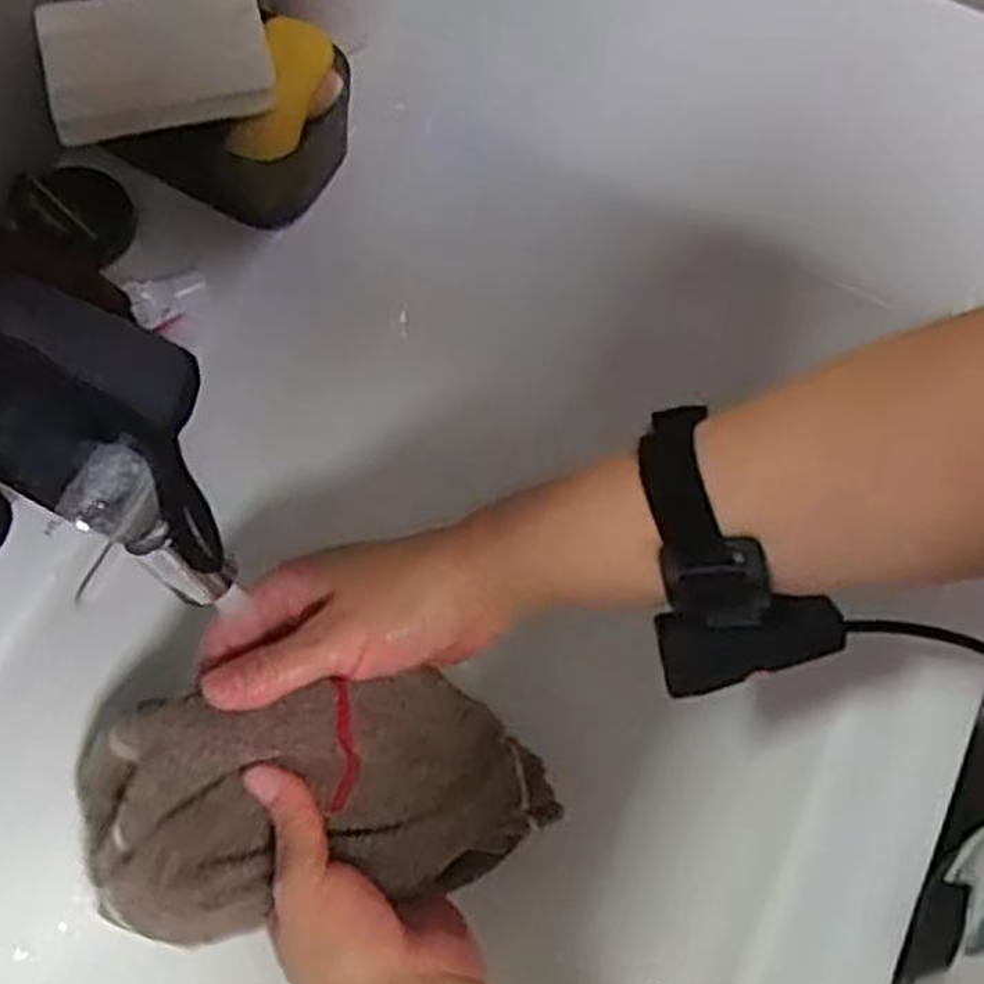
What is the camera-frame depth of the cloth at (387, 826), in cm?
45.1
